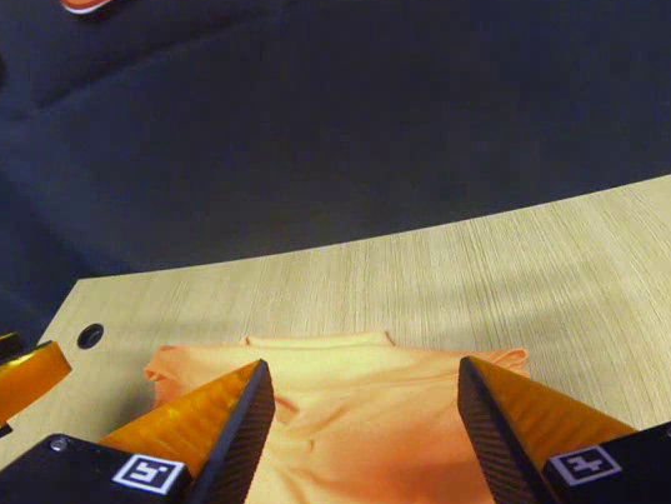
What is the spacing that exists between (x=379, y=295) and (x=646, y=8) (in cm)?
40.4

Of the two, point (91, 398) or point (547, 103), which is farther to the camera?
point (91, 398)

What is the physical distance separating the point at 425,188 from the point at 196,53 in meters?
0.263

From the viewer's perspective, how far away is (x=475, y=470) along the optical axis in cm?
22.0

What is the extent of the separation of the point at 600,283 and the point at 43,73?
59.7 centimetres

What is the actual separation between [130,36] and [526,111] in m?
0.366

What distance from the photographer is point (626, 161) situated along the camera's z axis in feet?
1.120

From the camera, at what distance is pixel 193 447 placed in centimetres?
9.2

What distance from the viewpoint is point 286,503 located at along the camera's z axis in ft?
0.789

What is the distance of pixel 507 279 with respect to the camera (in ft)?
1.147

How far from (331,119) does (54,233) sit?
0.453 metres

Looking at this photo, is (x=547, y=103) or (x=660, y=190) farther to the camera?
(x=660, y=190)

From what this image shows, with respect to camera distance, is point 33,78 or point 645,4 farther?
point 33,78

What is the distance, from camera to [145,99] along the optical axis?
322 millimetres

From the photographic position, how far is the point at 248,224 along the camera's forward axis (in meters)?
0.451

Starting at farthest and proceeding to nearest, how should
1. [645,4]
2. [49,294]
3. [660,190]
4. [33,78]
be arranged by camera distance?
[49,294] > [660,190] > [33,78] > [645,4]

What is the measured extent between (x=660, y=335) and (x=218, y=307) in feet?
1.464

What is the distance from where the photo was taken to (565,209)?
385 mm

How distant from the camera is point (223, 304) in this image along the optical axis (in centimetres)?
44.7

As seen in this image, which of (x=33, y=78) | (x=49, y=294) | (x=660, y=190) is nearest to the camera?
(x=33, y=78)

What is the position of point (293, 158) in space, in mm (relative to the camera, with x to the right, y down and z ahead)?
(-41, -101, 371)

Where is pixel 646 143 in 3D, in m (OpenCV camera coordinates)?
(0.333, -0.119, 0.317)

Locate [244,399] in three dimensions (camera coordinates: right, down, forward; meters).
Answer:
(-0.030, 0.056, 0.123)
